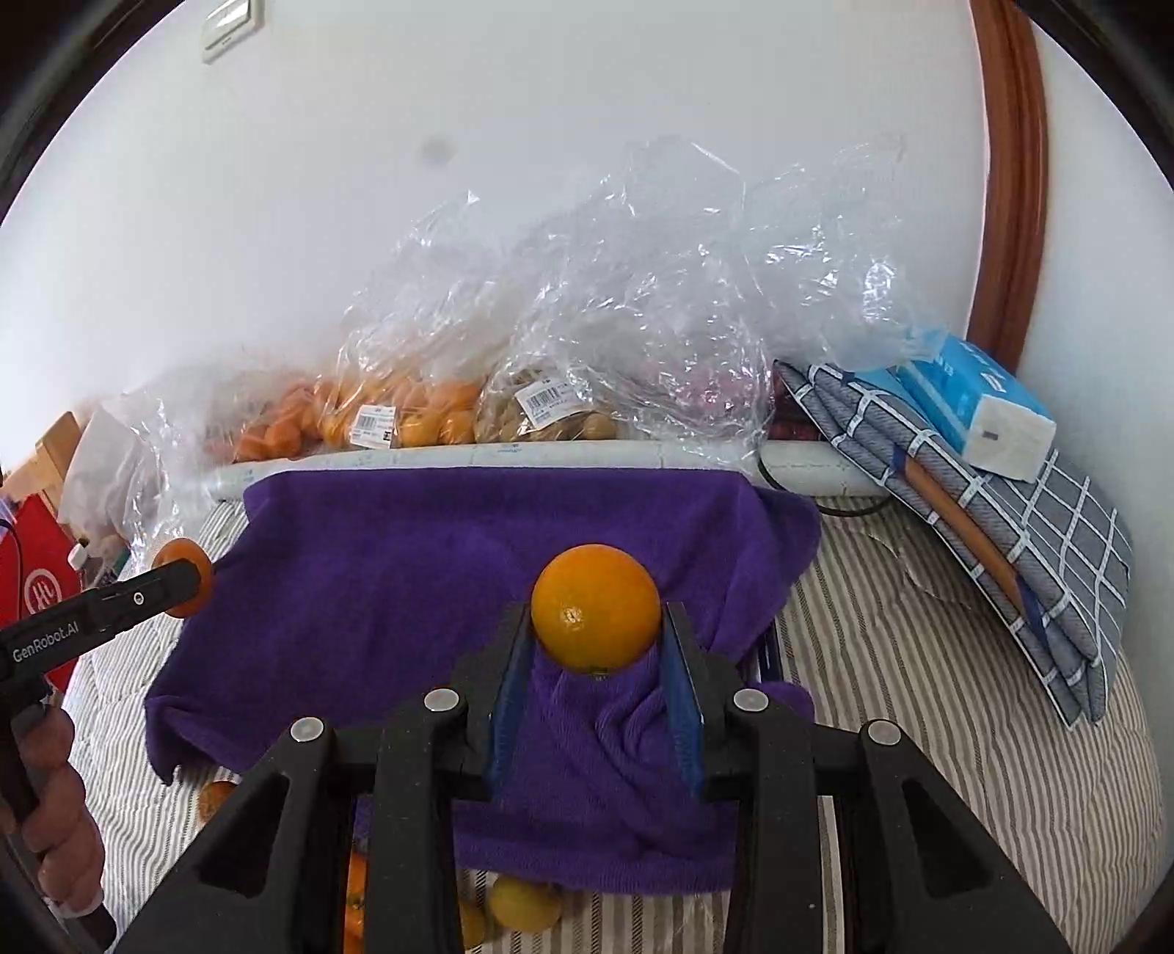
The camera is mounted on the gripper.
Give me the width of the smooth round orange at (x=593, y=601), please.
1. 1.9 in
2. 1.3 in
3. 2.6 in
2
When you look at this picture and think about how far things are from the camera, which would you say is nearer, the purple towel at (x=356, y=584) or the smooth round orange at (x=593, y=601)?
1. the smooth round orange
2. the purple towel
1
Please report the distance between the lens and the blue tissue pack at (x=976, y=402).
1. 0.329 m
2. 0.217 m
2
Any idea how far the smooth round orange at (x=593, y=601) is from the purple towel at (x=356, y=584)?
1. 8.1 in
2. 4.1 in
1
